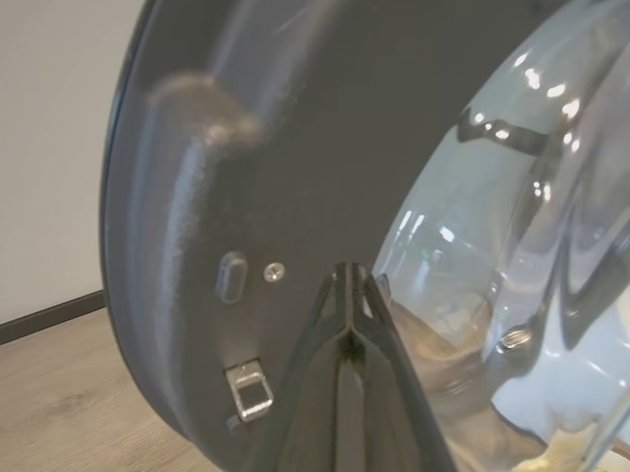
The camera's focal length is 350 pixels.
From the viewpoint of this photo, point (52, 336) is 78 centimeters away.
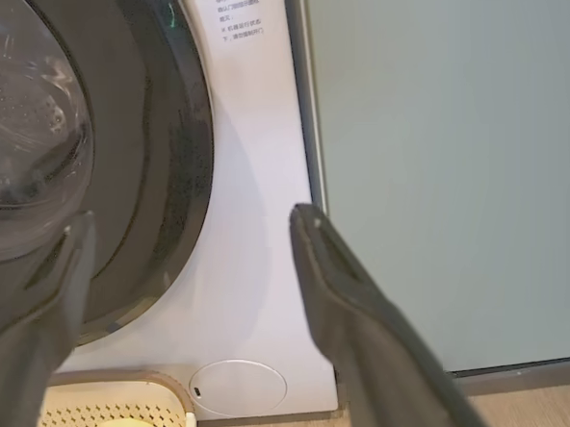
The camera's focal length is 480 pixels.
From the viewpoint of this photo, point (418, 117) is 37 centimeters away.
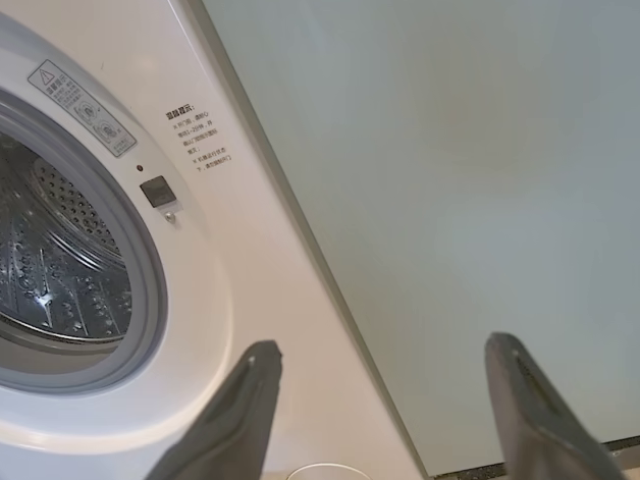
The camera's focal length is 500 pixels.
From the viewpoint of this photo, point (87, 141) is 42 centimeters away.
